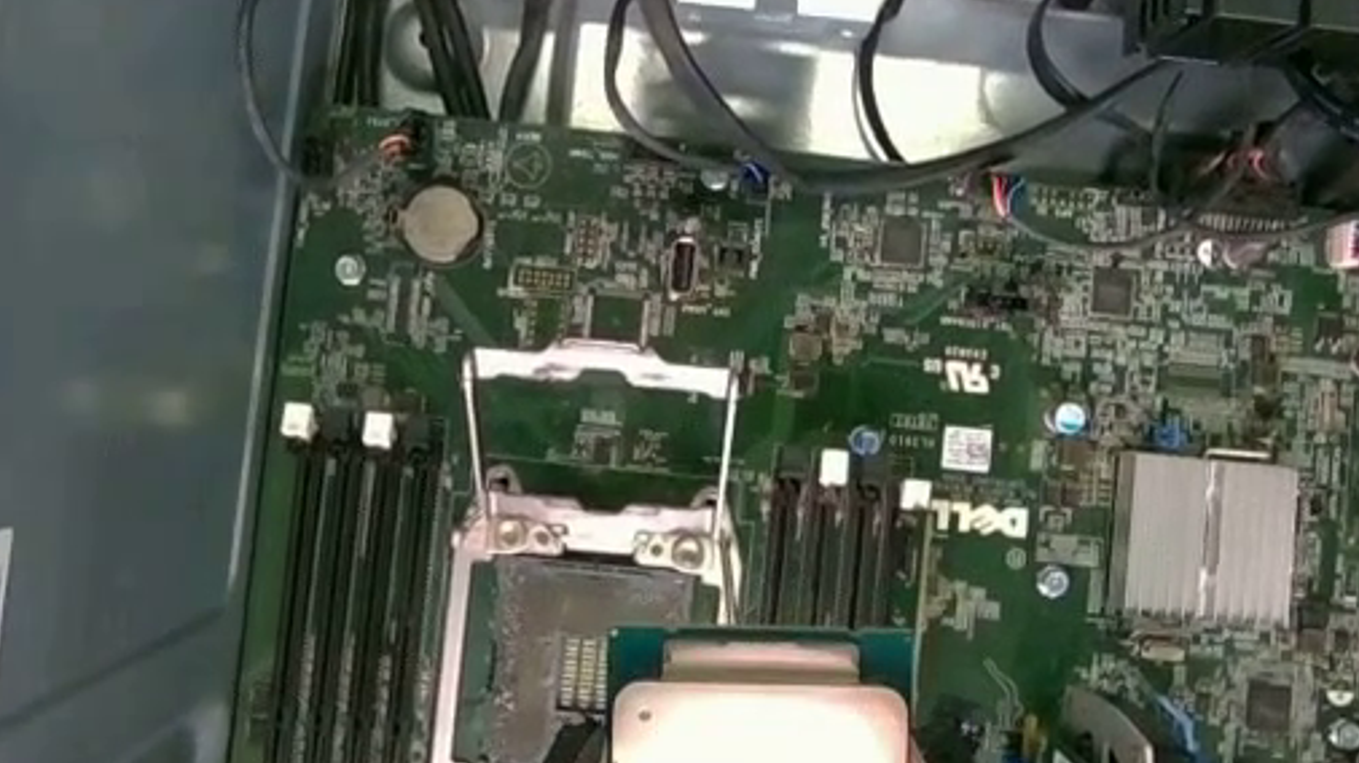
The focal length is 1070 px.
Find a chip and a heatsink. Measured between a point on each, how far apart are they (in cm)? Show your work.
Chip: pixel (901, 232), depth ≈ 28.8 cm
Heatsink: pixel (1204, 527), depth ≈ 27.4 cm
Gap in the image plane ≈ 10.9 cm
Depth gap = 28.8 - 27.4 = 1.4 cm
Total distance = √(gap in the image plane² + depth gap²) = √(10.9² + 1.4²) = 11.0 cm
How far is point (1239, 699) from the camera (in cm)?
28.2
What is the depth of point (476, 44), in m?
0.306
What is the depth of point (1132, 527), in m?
0.273
